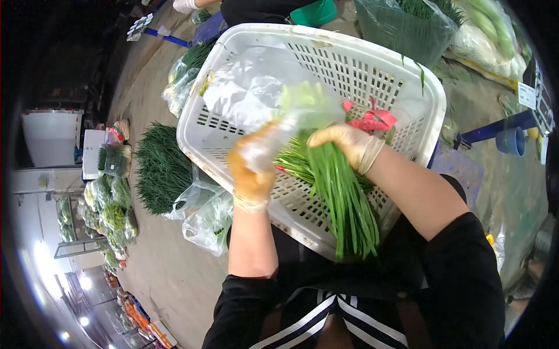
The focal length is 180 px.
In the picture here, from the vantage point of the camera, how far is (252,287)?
0.840 feet

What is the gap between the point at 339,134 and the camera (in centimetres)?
25.8

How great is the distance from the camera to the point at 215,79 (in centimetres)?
27.3

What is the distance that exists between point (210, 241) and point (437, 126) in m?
0.873

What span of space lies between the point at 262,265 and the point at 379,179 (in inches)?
9.51

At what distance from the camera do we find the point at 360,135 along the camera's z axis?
0.837 ft

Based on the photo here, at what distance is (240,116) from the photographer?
0.296 meters

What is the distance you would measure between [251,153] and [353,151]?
156 mm

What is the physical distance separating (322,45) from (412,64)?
236 millimetres

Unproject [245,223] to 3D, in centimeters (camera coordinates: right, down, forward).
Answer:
(-6.5, 8.1, 26.8)

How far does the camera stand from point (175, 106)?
961 mm

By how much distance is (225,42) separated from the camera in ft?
1.572

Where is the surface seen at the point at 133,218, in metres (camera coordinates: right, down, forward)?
(-1.568, 0.469, 1.278)

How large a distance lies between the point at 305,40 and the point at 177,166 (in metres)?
0.548

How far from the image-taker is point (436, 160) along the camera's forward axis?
0.455 meters

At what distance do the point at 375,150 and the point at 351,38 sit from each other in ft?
0.940

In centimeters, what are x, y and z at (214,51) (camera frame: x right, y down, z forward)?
(-25.3, -42.1, 48.2)

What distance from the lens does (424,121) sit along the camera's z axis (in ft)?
1.010
